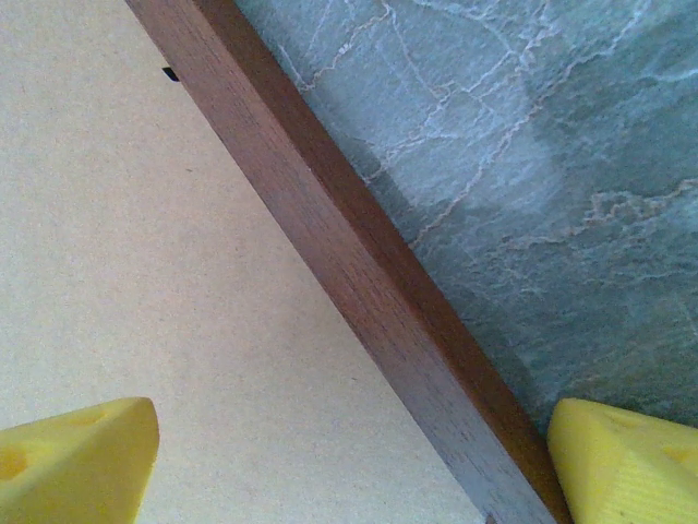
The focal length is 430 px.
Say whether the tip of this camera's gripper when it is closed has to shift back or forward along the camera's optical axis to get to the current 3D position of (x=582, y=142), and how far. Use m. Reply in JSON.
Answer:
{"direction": "back", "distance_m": 0.018}

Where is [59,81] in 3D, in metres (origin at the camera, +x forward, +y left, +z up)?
(0.139, 0.097, 0.058)

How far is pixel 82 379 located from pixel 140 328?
5.8 centimetres

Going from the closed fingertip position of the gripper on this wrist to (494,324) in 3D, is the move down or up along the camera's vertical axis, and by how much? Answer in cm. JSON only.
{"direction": "up", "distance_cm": 2.1}

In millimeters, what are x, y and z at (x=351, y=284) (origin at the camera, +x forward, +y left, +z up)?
(89, 0, -5)

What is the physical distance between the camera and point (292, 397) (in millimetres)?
129

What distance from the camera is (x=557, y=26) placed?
0.07 meters

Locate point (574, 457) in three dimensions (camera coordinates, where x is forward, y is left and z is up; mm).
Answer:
(85, -44, -40)

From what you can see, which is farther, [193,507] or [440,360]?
[193,507]

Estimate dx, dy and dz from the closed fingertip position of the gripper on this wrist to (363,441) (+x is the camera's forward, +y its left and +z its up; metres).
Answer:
(0.027, -0.003, -0.017)

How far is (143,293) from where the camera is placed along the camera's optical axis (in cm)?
14.9

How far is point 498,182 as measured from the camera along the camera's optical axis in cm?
8.4

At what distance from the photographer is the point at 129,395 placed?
0.17 metres

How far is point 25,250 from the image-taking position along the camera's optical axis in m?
0.18

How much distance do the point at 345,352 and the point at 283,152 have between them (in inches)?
2.19

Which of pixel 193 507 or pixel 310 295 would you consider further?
pixel 193 507

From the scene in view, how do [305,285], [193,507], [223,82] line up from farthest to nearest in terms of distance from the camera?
[193,507] → [305,285] → [223,82]

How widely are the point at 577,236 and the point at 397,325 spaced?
0.126ft

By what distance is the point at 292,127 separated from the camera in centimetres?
8.9

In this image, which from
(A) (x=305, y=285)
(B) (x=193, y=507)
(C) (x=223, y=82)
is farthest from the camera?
(B) (x=193, y=507)

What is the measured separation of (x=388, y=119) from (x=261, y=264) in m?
0.05

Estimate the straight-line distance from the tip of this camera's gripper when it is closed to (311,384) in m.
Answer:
0.03

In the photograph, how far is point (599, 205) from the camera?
0.253 ft

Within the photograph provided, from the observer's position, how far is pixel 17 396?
228mm

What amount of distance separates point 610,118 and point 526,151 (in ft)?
0.05

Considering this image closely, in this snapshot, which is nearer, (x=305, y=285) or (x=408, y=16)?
(x=408, y=16)

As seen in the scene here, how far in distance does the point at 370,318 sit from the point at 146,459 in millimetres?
56
